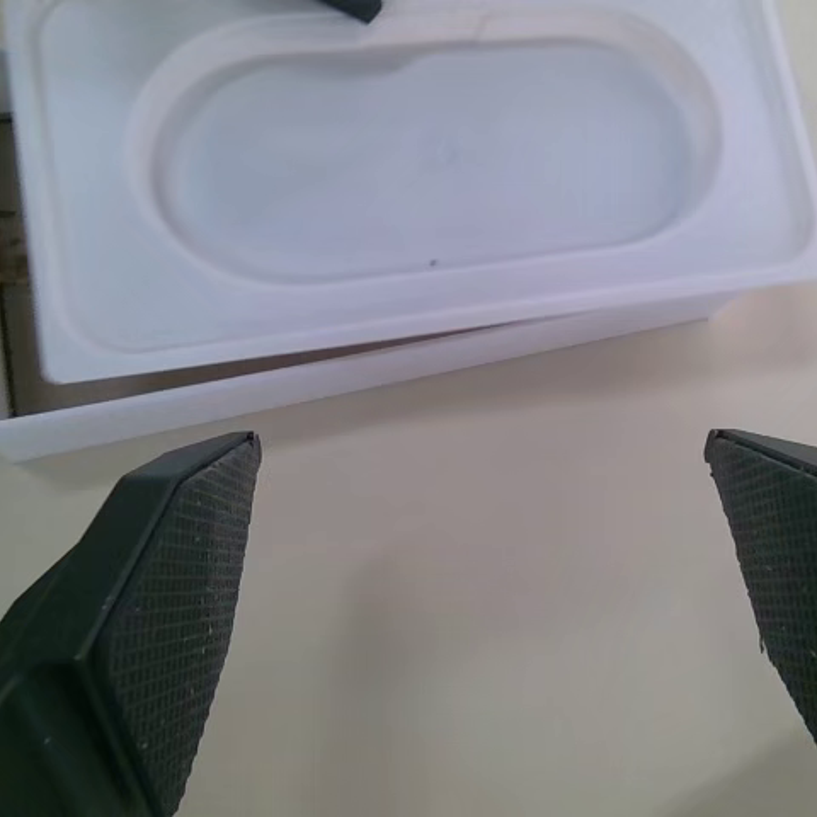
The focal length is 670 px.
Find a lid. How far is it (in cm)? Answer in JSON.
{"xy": [259, 177], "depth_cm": 13.9}
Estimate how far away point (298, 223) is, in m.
0.138
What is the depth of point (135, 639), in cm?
6.1
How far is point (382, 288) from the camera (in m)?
0.133
